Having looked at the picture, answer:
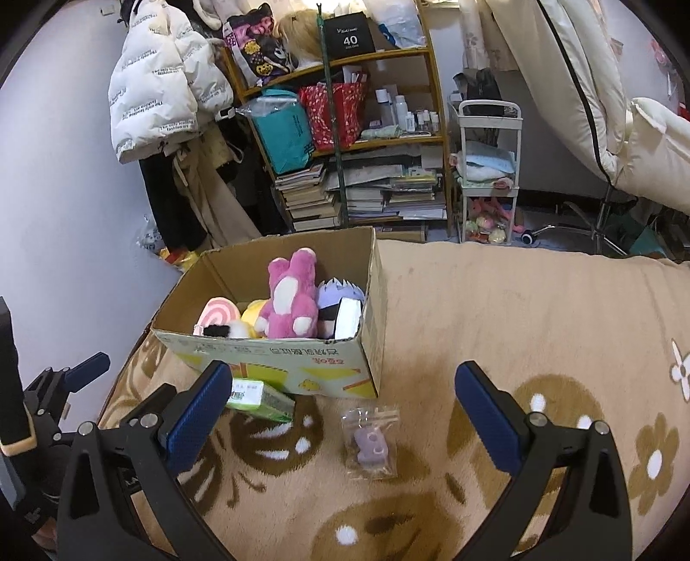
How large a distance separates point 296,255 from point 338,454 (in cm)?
21.0

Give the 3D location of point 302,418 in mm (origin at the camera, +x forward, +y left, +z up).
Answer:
(259, 44, -142)

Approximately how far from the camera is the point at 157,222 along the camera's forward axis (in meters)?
0.881

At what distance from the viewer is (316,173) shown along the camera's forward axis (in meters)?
0.938

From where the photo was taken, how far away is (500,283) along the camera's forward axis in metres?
0.317

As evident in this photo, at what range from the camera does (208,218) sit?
100.5 cm

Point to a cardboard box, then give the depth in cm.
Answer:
[302,363], 21.1 cm

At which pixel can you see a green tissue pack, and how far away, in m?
(263,399), 0.214 m

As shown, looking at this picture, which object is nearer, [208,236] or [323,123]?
[323,123]

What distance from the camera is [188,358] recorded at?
265 mm

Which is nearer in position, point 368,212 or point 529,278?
point 529,278

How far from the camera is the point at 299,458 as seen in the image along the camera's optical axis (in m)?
0.228

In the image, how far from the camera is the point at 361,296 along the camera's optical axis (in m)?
0.302

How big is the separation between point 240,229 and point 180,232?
0.270 meters

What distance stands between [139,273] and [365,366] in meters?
1.239

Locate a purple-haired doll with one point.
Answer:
(341,294)

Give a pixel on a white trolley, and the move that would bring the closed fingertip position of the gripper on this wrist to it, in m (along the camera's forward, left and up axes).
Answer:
[490, 173], offset (0.550, -0.451, 0.386)

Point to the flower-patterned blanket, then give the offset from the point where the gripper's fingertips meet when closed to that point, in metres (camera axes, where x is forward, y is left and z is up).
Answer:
(539,311), offset (0.141, -0.248, 0.005)

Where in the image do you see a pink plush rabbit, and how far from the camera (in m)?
(291, 298), 0.262 m

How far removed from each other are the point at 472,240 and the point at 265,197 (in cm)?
88.5

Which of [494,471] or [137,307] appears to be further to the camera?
[137,307]

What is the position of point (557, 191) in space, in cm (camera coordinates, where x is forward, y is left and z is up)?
(95.2, -107.7, 47.6)

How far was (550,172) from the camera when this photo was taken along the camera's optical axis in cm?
90.6
